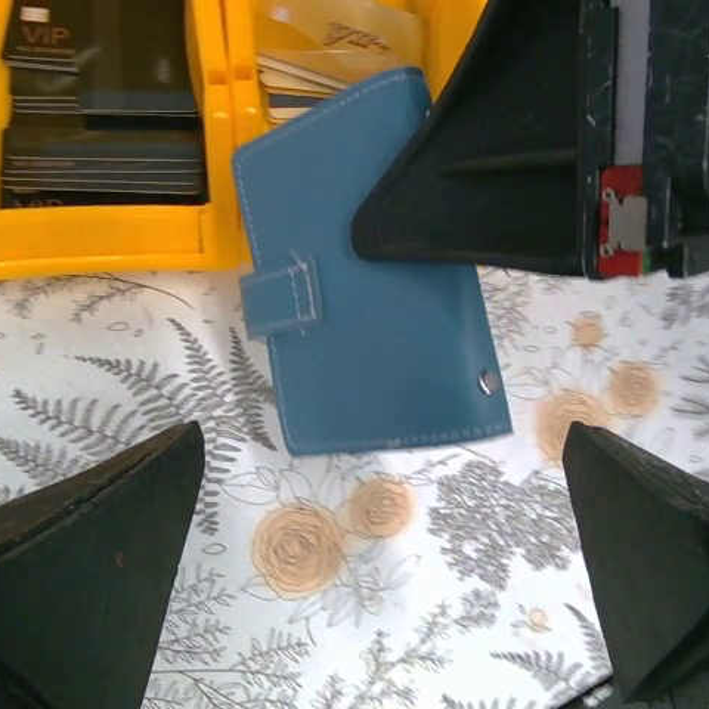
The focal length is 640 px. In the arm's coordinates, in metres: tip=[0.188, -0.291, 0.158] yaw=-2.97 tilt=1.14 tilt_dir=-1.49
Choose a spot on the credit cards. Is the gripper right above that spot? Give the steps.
Credit cards: pixel (102, 141)
Where the gripper would land: (326, 484)
Gap right in the picture ≈ -0.111 m
Gap up in the picture ≈ 0.154 m
Picture right, in the arm's axes = (cos(yaw), sin(yaw)) = (cos(-2.97), sin(-2.97)) = (-0.985, -0.171)
Picture up, in the arm's axes = (-sin(yaw), cos(yaw)) = (0.171, -0.985)
Move = gap right × picture right + gap up × picture up = -0.111 × (-0.985, -0.171) + 0.154 × (0.171, -0.985) = (0.136, -0.133) m
Goal = tip + move = (0.188, -0.291) + (0.136, -0.133) = (0.324, -0.424) m
Length of the move = √(0.136² + (-0.133)²) = 0.190 m
Lined up (within 0.02 m)? 0.190 ≥ 0.02, so no
